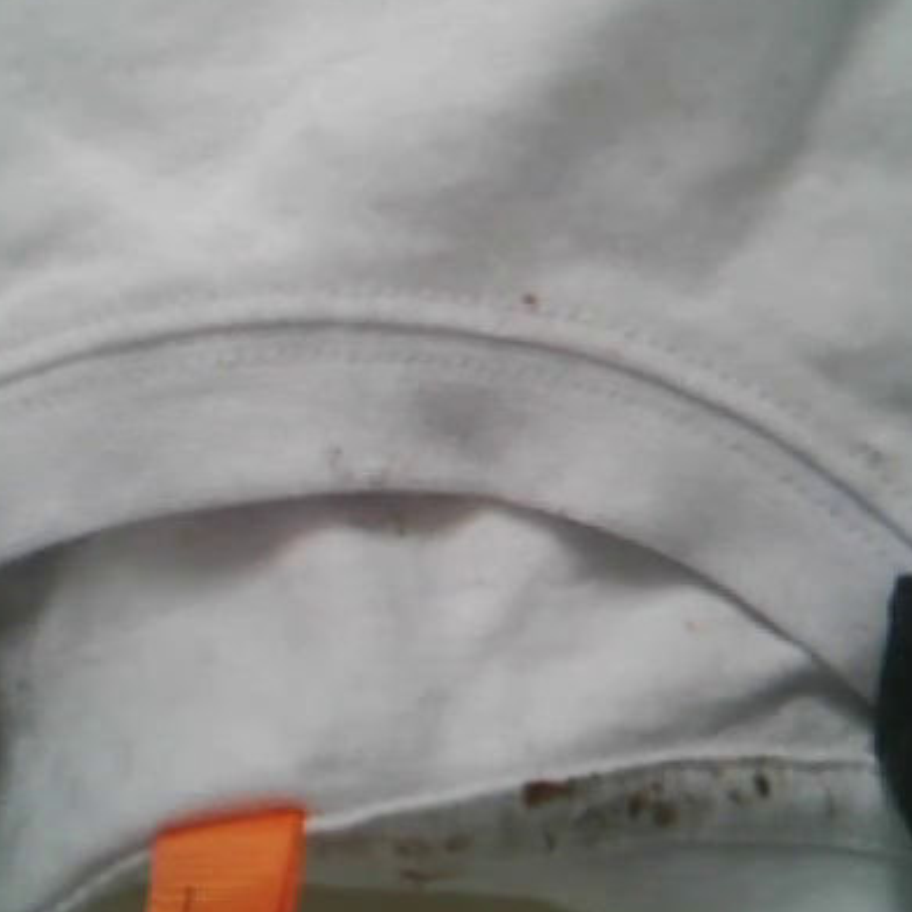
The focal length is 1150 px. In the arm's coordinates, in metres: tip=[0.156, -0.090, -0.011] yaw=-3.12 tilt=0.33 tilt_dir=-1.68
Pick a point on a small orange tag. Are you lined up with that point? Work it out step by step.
Small orange tag: at (228, 889)
Where the gripper would land: (430, 670)
Offset right in the image: about -0.019 m
Offset up in the image: about -0.016 m
Image right, in the arm's axes = (cos(yaw), sin(yaw)) = (cos(-3.12), sin(-3.12)) = (-1.000, -0.022)
Image up, in the arm's axes = (-sin(yaw), cos(yaw)) = (0.022, -1.000)
Move = offset right * image right + offset up * image up = -0.019 * (-1.000, -0.022) + (-0.016) * (0.022, -1.000) = (0.019, 0.016) m
Goal = tip + move = (0.156, -0.090) + (0.019, 0.016) = (0.175, -0.074) m
Distance to move = sqrt(0.019^2 + 0.016^2) = 0.025 m
Lined up (within 0.02 m)? 0.025 >= 0.02, so no
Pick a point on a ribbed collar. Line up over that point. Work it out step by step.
Ribbed collar: at (375, 405)
Where the gripper would land: (430, 670)
Offset right in the image: about -0.005 m
Offset up in the image: about 0.027 m
Image right, in the arm's axes = (cos(yaw), sin(yaw)) = (cos(-3.12), sin(-3.12)) = (-1.000, -0.022)
Image up, in the arm's axes = (-sin(yaw), cos(yaw)) = (0.022, -1.000)
Move = offset right * image right + offset up * image up = -0.005 * (-1.000, -0.022) + 0.027 * (0.022, -1.000) = (0.006, -0.027) m
Goal = tip + move = (0.156, -0.090) + (0.006, -0.027) = (0.162, -0.117) m
Distance to move = sqrt(0.006^2 + (-0.027)^2) = 0.028 m
Lined up to begin with (within 0.02 m)? 0.028 >= 0.02, so no
